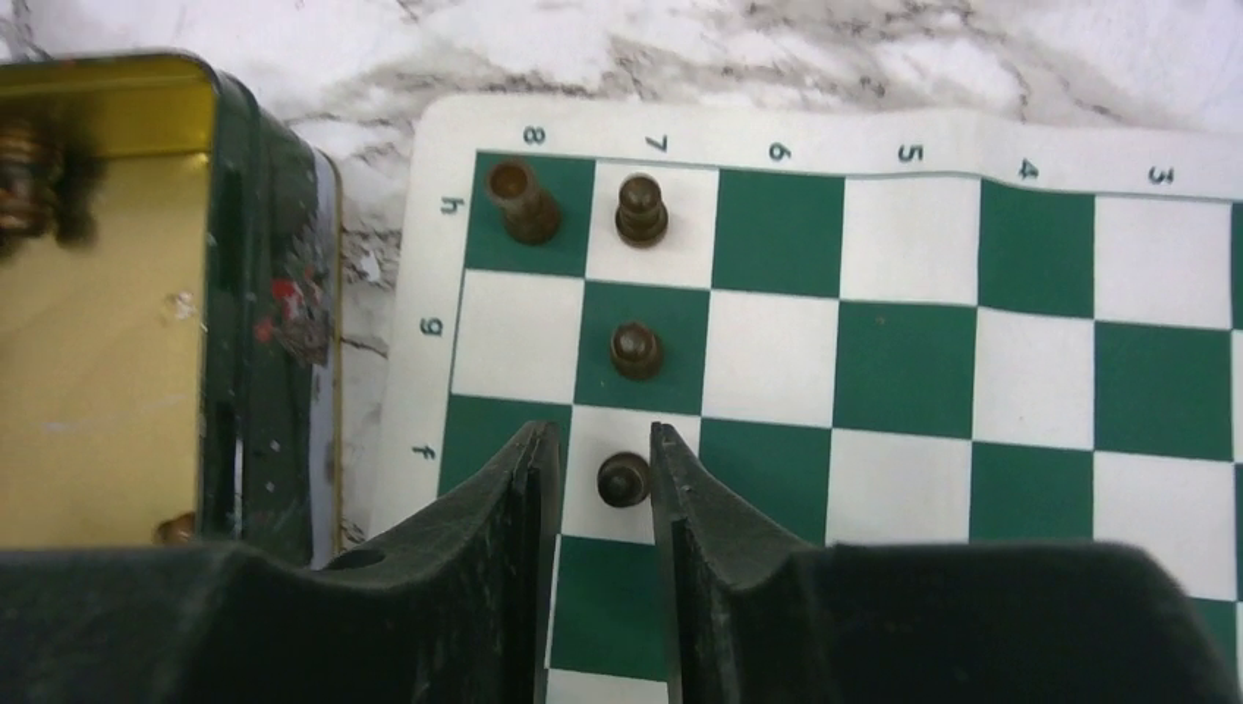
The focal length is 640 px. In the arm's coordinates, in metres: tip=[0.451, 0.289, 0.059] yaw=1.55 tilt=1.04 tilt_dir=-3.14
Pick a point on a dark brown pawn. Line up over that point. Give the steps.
Dark brown pawn: at (524, 201)
Going straight down, the gripper lands at: (613, 441)
Error right in the image: about -0.020 m
Error up in the image: about 0.060 m
Image right, in the arm's axes = (cos(yaw), sin(yaw)) = (cos(1.55), sin(1.55)) = (0.021, 1.000)
Image up, in the arm's axes = (-sin(yaw), cos(yaw)) = (-1.000, 0.021)
Move = error right * image right + error up * image up = -0.020 * (0.021, 1.000) + 0.060 * (-1.000, 0.021) = (-0.060, -0.019) m
Target = tip + move = (0.451, 0.289) + (-0.060, -0.019) = (0.391, 0.270) m
Distance to move = sqrt((-0.060)^2 + (-0.019)^2) = 0.063 m
Already lined up (within 0.02 m)? 0.063 >= 0.02, so no
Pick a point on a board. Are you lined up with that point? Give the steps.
Board: at (934, 292)
Going straight down, the gripper lands at: (613, 441)
Error right in the image: about 0.092 m
Error up in the image: about 0.041 m
Image right, in the arm's axes = (cos(yaw), sin(yaw)) = (cos(1.55), sin(1.55)) = (0.021, 1.000)
Image up, in the arm's axes = (-sin(yaw), cos(yaw)) = (-1.000, 0.021)
Move = error right * image right + error up * image up = 0.092 * (0.021, 1.000) + 0.041 * (-1.000, 0.021) = (-0.039, 0.093) m
Target = tip + move = (0.451, 0.289) + (-0.039, 0.093) = (0.412, 0.382) m
Distance to move = sqrt((-0.039)^2 + 0.093^2) = 0.101 m
Lined up (within 0.02 m)? 0.101 >= 0.02, so no
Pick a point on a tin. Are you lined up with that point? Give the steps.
Tin: at (170, 289)
Going straight down, the gripper lands at: (613, 441)
Error right in the image: about -0.137 m
Error up in the image: about 0.047 m
Image right, in the arm's axes = (cos(yaw), sin(yaw)) = (cos(1.55), sin(1.55)) = (0.021, 1.000)
Image up, in the arm's axes = (-sin(yaw), cos(yaw)) = (-1.000, 0.021)
Move = error right * image right + error up * image up = -0.137 * (0.021, 1.000) + 0.047 * (-1.000, 0.021) = (-0.050, -0.136) m
Target = tip + move = (0.451, 0.289) + (-0.050, -0.136) = (0.401, 0.153) m
Distance to move = sqrt((-0.050)^2 + (-0.136)^2) = 0.145 m
Lined up (within 0.02 m)? 0.145 >= 0.02, so no
